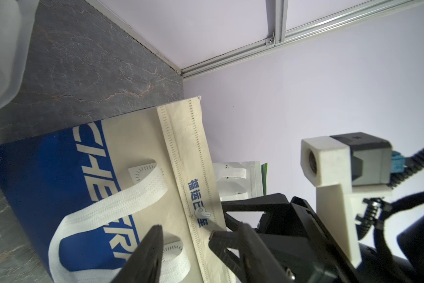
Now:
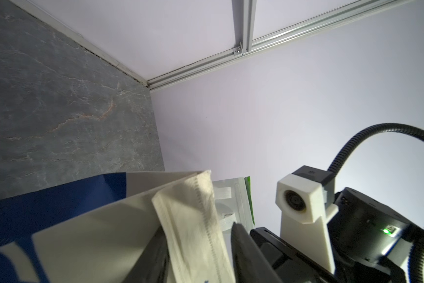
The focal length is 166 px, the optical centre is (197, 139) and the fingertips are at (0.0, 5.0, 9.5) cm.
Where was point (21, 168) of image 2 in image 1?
[84, 122]
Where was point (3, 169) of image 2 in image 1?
[74, 120]
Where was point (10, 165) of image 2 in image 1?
[78, 118]
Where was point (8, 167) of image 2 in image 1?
[77, 119]
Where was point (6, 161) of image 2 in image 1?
[76, 115]
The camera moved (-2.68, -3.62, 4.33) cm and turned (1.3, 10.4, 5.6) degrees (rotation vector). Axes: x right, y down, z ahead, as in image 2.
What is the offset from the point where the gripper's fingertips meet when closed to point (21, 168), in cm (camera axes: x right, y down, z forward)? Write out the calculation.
Same point in image 1: (84, 122)
Lens distortion: small, but non-square pixels can throw off triangulation
Depth by eye ≈ 22.2 cm
Right of the camera ≈ -23.7 cm
Down from the camera ≈ 3.5 cm
Offset = (right, down, depth) - fingertips = (-23.7, 3.5, 22.2) - (0.0, 5.0, 9.5) = (-23.7, -1.5, 12.7) cm
Would closing now pinch that exact spot? no
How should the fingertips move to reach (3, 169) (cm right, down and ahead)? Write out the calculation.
Same point in image 1: (74, 120)
Lens distortion: small, but non-square pixels can throw off triangulation
Depth by eye ≈ 20.6 cm
Right of the camera ≈ -24.1 cm
Down from the camera ≈ 3.4 cm
Offset = (right, down, depth) - fingertips = (-24.1, 3.4, 20.6) - (0.0, 5.0, 9.5) = (-24.1, -1.6, 11.1) cm
Would closing now pinch that exact spot? no
